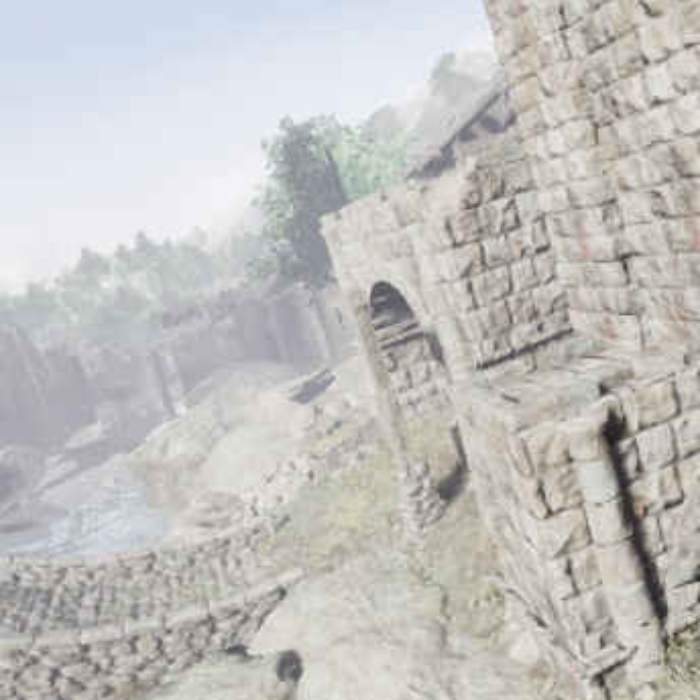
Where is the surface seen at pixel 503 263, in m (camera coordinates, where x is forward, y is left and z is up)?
(12.54, -3.07, 1.71)

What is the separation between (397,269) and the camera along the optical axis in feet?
48.8

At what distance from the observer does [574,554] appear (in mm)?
6993

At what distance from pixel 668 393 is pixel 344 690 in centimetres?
651

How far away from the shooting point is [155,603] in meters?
14.9

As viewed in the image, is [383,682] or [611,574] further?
[383,682]

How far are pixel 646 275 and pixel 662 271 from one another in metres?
0.31

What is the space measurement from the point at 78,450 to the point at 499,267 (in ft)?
178

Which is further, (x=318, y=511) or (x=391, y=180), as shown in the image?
(x=391, y=180)

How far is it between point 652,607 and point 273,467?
50.3ft

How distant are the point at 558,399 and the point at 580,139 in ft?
10.9

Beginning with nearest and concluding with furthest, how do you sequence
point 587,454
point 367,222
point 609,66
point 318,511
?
point 587,454 < point 609,66 < point 367,222 < point 318,511

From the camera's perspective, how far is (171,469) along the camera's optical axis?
2857cm

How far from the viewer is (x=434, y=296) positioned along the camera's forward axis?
1300 cm

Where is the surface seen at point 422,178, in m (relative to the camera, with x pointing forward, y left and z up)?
(29.21, -3.39, 7.82)

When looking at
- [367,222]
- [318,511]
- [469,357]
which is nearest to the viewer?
[469,357]

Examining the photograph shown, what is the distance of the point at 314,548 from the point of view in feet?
49.0

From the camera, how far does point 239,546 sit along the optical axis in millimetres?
16742

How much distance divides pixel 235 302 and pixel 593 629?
173 feet

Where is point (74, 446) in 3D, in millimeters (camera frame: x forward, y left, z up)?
(59096, 23204, -8212)

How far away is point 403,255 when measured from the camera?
14.2 metres

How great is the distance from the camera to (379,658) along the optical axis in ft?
32.6
